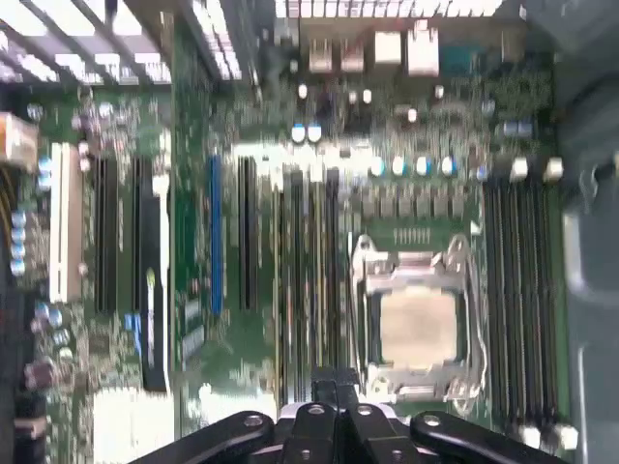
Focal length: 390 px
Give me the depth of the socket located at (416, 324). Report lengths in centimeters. 21.8 cm
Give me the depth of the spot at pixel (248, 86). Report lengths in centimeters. 22.0 cm
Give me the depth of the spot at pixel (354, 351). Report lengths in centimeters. 22.0 cm
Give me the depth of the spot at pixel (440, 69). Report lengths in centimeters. 22.1 cm
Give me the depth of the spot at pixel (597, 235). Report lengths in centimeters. 20.6 cm
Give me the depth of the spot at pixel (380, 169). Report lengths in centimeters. 22.8 cm
